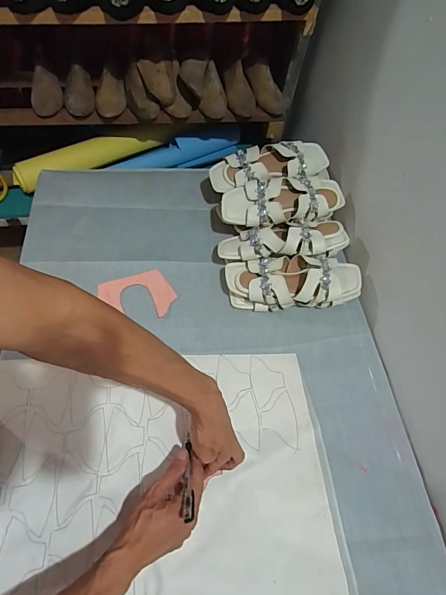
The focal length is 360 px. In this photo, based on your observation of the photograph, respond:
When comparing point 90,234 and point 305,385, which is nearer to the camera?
point 305,385

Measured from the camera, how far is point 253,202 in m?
0.714

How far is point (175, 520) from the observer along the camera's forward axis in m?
0.473

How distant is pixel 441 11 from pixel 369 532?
0.808m

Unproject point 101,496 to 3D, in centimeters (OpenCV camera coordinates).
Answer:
(-17.8, 28.8, 54.7)

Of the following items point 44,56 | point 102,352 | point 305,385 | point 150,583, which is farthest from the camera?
point 44,56

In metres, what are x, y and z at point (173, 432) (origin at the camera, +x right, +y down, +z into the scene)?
(-0.081, 0.216, 0.605)

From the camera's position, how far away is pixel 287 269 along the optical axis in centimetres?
70.4

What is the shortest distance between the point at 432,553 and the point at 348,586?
13.7 centimetres

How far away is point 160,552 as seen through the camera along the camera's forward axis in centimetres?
47.3

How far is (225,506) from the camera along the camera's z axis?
56.5 centimetres

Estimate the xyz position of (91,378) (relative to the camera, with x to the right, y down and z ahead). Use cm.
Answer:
(-22.5, 13.7, 62.4)

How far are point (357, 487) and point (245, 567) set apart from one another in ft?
0.690

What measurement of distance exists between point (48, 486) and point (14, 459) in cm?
6.7

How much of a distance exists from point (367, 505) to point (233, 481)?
0.210 meters

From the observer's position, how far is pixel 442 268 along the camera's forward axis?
68.2 cm

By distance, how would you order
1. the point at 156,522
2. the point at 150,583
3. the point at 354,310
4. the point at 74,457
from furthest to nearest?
1. the point at 354,310
2. the point at 74,457
3. the point at 150,583
4. the point at 156,522

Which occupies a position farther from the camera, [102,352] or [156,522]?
[156,522]

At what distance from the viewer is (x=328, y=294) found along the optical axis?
26.32 inches

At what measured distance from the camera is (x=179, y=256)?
2.522 feet

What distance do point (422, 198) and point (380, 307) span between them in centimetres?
22.5

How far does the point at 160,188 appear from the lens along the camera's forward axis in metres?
0.857
